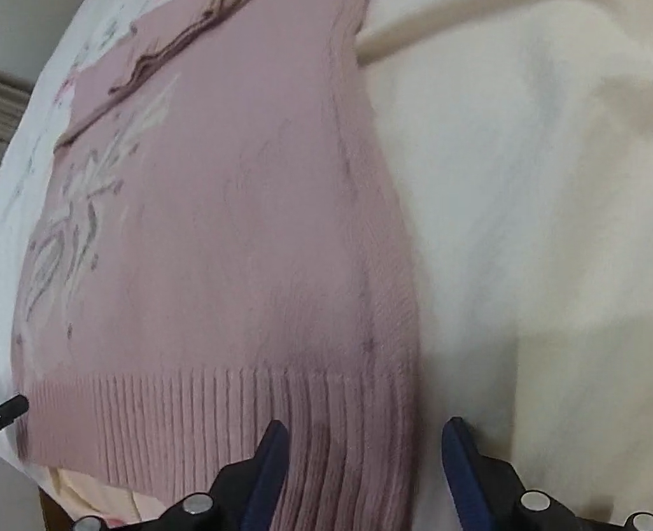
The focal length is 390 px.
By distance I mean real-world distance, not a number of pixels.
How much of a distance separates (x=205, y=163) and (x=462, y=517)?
0.198 m

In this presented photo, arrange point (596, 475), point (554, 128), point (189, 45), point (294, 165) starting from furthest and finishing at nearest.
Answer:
point (189, 45) → point (294, 165) → point (554, 128) → point (596, 475)

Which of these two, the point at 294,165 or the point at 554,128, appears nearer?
the point at 554,128

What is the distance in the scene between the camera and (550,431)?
9.0 centimetres

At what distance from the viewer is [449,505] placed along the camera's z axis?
0.332 ft

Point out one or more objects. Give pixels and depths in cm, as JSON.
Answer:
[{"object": "sweater", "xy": [238, 251], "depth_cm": 17.2}, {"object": "ribbed hem", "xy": [212, 435], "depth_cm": 15.9}, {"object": "cream sheet", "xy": [620, 212], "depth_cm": 8.7}]

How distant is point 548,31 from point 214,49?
229mm

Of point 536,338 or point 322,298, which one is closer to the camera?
point 536,338

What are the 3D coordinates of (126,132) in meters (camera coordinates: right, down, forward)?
(-0.175, -0.121, 0.295)

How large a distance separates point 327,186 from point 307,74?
6.8 centimetres

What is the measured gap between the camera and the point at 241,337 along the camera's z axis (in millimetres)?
161

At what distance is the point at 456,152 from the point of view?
0.418 feet

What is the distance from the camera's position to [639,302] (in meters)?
0.081

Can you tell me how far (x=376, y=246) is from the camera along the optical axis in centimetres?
13.5

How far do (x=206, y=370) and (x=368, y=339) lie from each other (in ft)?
0.272

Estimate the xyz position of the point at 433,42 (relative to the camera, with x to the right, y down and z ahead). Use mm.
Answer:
(42, -97, 143)

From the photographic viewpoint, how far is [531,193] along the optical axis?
107 mm

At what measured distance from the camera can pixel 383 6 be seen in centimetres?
16.7
